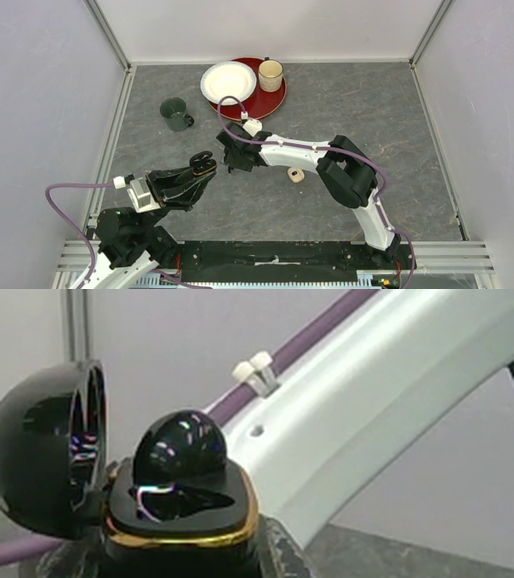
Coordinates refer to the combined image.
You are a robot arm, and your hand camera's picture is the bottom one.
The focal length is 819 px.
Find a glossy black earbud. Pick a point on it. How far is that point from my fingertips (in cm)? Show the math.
Where the fingertips would meet: pixel (185, 540), depth ≈ 14.9 cm
Glossy black earbud: pixel (184, 456), depth ≈ 13.4 cm
Forward = object depth - fingertip depth = 13.4 - 14.9 = -1.5 cm
Right of the fingertips ≈ 0.0 cm
Down from the fingertips ≈ -1.6 cm
Total distance = √(forward² + right² + down²) = √((-1.5)² + 0.0² + (-1.6)²) = 2.2 cm
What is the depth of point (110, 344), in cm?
109.4
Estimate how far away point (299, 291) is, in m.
0.923
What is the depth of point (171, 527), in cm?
12.3
